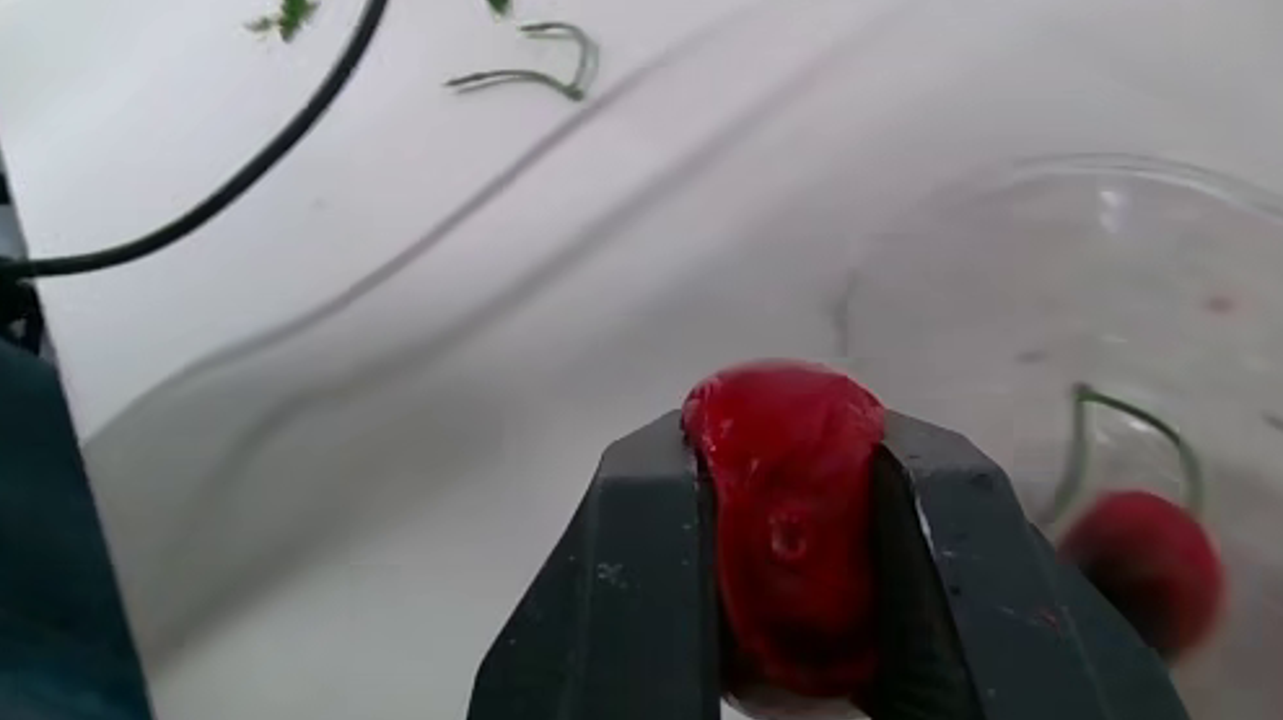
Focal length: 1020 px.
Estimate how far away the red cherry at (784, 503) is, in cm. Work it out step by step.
Actual size ~ 2.6 cm
Endpoints: (784, 363), (784, 690)
Apparent size = 690 - 363 = 327 px
Depth = focal length * actual size / apparent size = 1020 * 2.6 / 327 = 8.1 cm
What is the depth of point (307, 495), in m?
0.281
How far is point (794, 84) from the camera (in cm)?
29.6
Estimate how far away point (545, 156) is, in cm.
31.7
